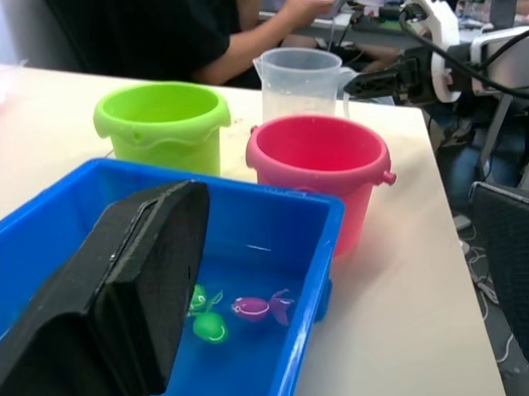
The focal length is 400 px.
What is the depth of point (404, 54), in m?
0.42
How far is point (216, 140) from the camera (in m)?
0.36
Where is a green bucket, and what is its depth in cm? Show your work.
Location: (190, 120)
Edge pixels: (94, 110), (217, 132)
Size in the image = √((217 − 94)² + (132 − 110)²) = 125 px
Real size ≈ 10.3 cm
Depth = focal length × real size ÷ size in the image = 400 × 10.3 ÷ 125 = 33.0 cm
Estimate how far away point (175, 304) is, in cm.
7.4
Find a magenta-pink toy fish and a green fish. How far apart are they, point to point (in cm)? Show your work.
Magenta-pink toy fish: at (249, 308), depth ≈ 26.0 cm
Green fish: at (209, 326), depth ≈ 24.3 cm
Gap in the image plane ≈ 2.3 cm
Depth gap = 26.0 − 24.3 = 1.7 cm
Straight-line distance = √(gap in the image plane² + depth gap²) = √(2.3² + 1.7²) = 2.9 cm
